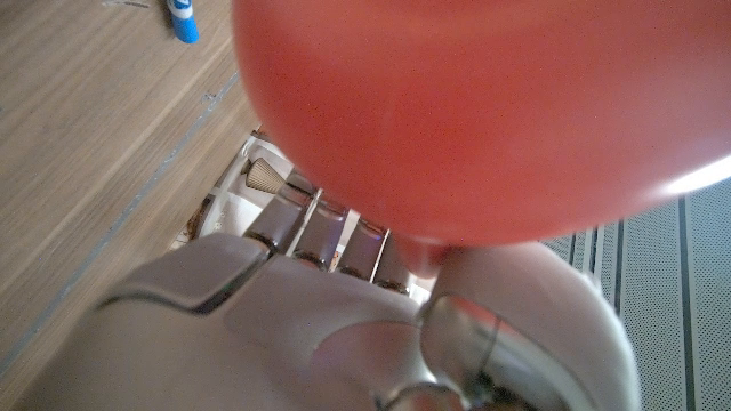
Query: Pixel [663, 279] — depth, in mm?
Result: 1096 millimeters
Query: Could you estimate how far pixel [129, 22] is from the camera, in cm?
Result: 18.5 centimeters
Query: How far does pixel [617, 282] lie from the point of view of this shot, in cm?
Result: 119.3 centimeters
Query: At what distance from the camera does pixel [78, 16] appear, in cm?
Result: 15.3 centimeters
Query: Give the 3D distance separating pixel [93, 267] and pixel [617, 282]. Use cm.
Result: 175.3 centimeters
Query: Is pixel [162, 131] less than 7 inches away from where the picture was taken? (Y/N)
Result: N
